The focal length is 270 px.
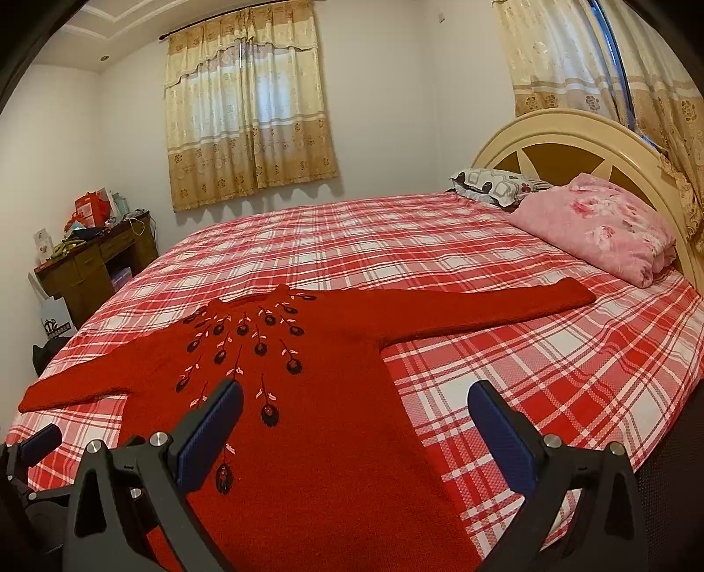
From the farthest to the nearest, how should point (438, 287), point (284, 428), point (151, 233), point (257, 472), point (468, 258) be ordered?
point (151, 233) > point (468, 258) > point (438, 287) > point (284, 428) > point (257, 472)

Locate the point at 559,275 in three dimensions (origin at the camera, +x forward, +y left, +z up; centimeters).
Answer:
(45.2, -43.2, 5.9)

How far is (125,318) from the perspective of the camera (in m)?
0.468

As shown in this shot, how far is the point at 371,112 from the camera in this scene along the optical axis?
1.848 m

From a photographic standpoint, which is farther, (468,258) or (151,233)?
(151,233)

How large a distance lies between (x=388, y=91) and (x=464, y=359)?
2.378m

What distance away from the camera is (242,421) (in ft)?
0.804

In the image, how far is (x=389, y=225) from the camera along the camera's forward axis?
2.798 feet

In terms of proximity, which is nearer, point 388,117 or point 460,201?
point 460,201

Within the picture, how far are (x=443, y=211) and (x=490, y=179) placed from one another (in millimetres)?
376

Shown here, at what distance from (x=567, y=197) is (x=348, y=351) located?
84.2 centimetres

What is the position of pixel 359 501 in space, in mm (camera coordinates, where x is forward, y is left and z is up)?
(171, -4, -154)

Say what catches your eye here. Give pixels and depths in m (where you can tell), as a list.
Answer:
- cream headboard (571,137)
- bed (505,352): 0.288 m
- patterned pillow (496,185): 1.009 m
- folded pink floral quilt (602,229)

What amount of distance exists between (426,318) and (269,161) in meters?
2.047

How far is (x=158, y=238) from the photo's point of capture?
2006 millimetres

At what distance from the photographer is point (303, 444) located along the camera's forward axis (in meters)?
0.223

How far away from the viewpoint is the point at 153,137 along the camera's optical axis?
1.564m

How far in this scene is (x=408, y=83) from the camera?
5.703 ft
